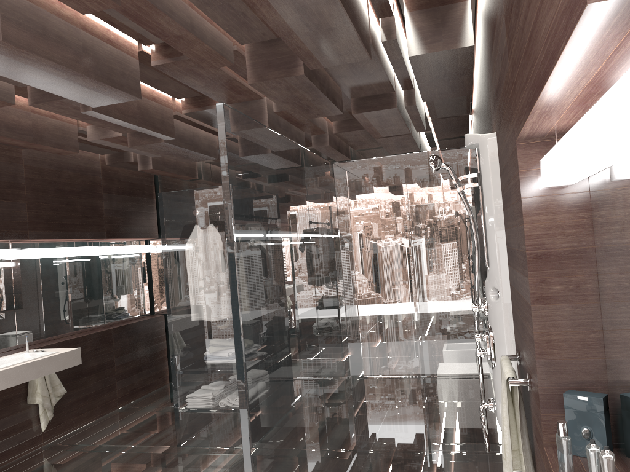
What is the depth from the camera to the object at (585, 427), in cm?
153.9
